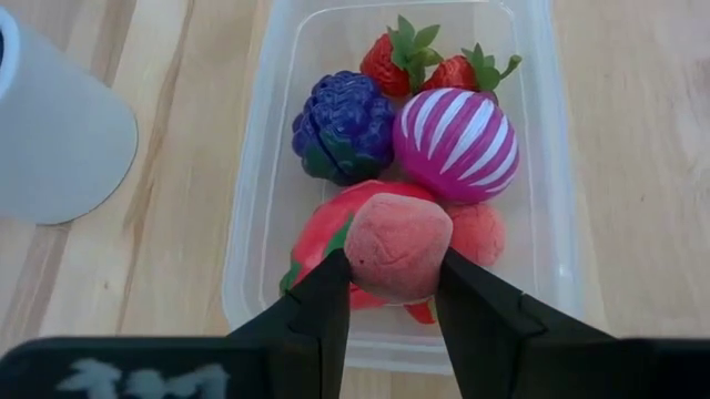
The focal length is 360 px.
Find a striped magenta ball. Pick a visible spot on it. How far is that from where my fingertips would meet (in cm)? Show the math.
Where the fingertips would meet: at (389, 262), depth ≈ 10.9 cm
Striped magenta ball: at (455, 137), depth ≈ 13.7 cm
Ahead = object depth - fingertip depth = 13.7 - 10.9 = 2.8 cm
Right of the fingertips ≈ 2.8 cm
Down from the fingertips ≈ -4.3 cm
Total distance = √(ahead² + right² + down²) = √(2.8² + 2.8² + (-4.3)²) = 5.8 cm
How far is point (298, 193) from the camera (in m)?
0.194
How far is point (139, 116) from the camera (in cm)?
23.0
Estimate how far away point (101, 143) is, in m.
0.200
